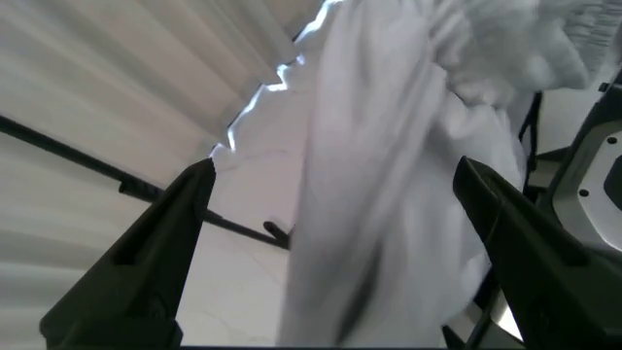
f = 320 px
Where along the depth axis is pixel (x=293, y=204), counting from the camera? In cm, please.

133 cm

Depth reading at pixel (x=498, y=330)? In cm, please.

29 cm

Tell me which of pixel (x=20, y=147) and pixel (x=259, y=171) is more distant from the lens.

pixel (x=259, y=171)

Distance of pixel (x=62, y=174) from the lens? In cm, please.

118 cm

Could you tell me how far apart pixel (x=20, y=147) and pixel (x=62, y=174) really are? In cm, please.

16 cm

